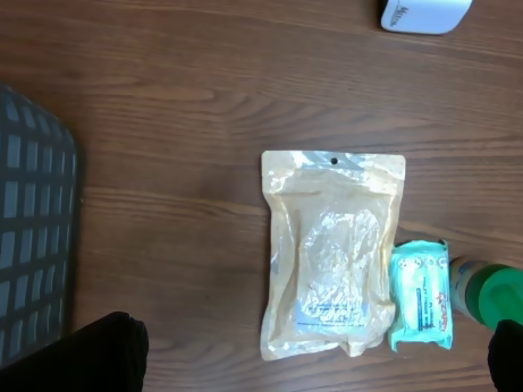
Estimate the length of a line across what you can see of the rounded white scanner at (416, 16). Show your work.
Actual size ≈ 8.8 cm
Opposite edges: (382, 16), (463, 16)
Size in pixels = 463 − 382 = 81 px
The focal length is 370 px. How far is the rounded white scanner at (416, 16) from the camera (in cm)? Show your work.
Depth = focal length × actual size ÷ size in pixels = 370 × 8.8 ÷ 81 = 40.2 cm
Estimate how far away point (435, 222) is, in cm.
44.1
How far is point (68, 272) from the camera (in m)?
0.377
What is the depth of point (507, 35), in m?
0.449
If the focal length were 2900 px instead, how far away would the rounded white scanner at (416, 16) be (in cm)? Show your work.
Depth = focal length × actual size ÷ size in pixels = 2900 × 8.8 ÷ 81 = 315.1 cm
